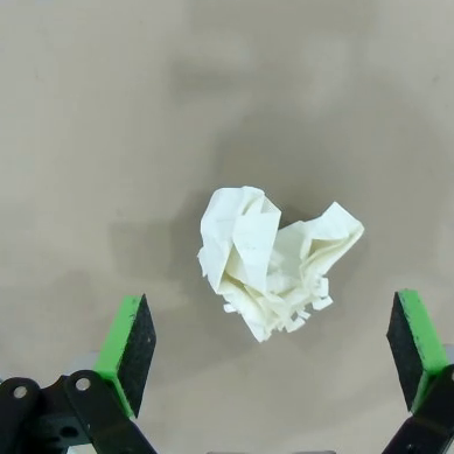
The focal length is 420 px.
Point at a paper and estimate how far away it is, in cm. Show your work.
Pixel: (294, 262)
Endpoints: (201, 229), (328, 285)
Size in the image = sqrt((328 - 201)**2 + (285 - 229)**2) = 139 px
True size ~ 6.0 cm
Distance = focal length * true size / size in the image = 420 * 6.0 / 139 = 18.1 cm
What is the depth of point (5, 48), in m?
0.167
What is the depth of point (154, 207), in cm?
18.9
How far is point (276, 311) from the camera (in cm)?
16.9
